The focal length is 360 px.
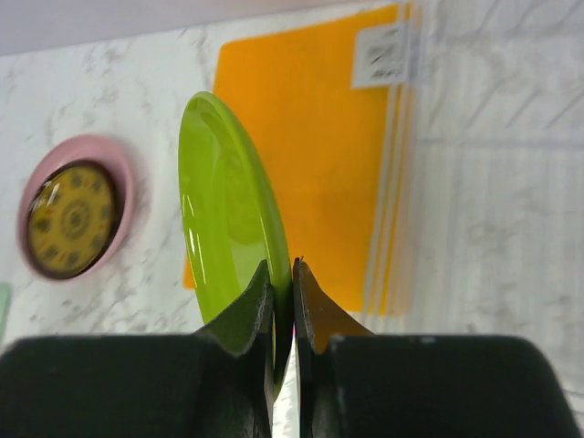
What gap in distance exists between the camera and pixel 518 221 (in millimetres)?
307

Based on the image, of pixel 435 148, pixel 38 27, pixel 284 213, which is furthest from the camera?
pixel 38 27

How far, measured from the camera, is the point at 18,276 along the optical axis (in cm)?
50.5

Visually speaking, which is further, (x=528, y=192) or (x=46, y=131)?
(x=46, y=131)

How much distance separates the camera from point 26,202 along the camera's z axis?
0.49 meters

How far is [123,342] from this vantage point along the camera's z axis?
35mm

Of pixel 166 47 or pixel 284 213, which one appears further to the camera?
pixel 166 47

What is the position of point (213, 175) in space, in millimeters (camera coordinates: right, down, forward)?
(-44, -25, 205)

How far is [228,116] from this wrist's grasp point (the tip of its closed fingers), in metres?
0.07

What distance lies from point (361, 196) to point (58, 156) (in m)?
0.43

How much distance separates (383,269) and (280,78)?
245mm

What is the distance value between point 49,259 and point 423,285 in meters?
0.46

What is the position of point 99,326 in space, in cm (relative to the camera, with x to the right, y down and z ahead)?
(-23.7, 13.2, 43.9)

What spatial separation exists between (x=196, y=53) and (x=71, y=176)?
23.6 cm

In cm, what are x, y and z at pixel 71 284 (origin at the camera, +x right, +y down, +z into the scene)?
(-29.0, 8.5, 46.8)

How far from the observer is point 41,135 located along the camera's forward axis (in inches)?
21.72

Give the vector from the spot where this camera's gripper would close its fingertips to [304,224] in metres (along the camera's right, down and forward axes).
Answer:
(0.016, -0.016, 0.216)

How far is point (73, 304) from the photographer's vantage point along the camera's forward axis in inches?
18.11

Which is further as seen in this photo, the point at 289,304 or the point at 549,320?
the point at 549,320

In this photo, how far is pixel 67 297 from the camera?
0.47 m

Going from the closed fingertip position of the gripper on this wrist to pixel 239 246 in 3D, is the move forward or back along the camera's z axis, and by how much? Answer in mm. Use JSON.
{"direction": "forward", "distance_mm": 49}

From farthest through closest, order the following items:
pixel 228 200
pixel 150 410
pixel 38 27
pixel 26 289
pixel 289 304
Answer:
pixel 38 27, pixel 26 289, pixel 228 200, pixel 289 304, pixel 150 410

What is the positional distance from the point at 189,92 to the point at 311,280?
0.42m

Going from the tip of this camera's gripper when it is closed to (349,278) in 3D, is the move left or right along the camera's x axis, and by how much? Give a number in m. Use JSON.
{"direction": "right", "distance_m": 0.058}

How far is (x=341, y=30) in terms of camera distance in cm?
39.2

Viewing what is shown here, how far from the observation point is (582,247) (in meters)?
0.29

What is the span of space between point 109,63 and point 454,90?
483 millimetres
